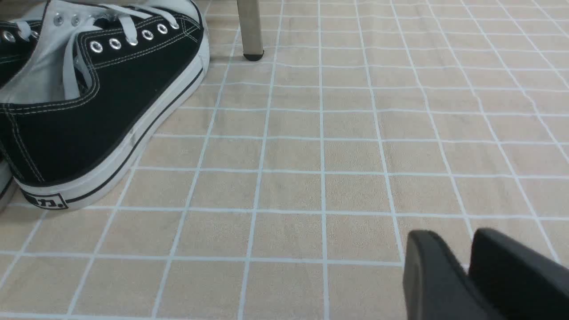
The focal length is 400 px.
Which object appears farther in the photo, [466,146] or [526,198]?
[466,146]

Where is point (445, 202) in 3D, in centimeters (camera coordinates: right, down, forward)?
(11.4, 2.7, 30.3)

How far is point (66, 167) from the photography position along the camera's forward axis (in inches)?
11.34

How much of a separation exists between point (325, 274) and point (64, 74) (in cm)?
25.1

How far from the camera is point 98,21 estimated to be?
342 mm

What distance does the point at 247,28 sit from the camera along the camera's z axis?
443mm

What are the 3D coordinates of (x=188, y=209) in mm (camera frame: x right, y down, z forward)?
(-79, 32, 305)

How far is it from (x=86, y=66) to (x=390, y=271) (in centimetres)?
26.3

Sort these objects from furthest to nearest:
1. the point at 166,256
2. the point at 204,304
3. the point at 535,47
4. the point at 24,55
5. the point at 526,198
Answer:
1. the point at 535,47
2. the point at 24,55
3. the point at 526,198
4. the point at 166,256
5. the point at 204,304

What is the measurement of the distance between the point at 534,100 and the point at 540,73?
0.055 metres

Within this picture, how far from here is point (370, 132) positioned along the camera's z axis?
0.365 meters

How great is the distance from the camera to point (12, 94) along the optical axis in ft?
0.951

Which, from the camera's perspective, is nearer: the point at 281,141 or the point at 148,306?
the point at 148,306

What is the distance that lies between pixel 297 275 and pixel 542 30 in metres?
0.458

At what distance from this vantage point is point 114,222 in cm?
29.8

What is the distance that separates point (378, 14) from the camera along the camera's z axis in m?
0.549

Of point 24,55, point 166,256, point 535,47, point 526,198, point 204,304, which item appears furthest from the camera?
point 535,47

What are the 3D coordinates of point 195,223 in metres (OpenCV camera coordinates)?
(-0.071, 0.041, 0.295)

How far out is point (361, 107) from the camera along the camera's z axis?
39.4cm

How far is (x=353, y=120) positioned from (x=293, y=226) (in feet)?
0.452

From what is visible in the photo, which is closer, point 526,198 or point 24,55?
point 526,198

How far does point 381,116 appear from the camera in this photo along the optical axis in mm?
382
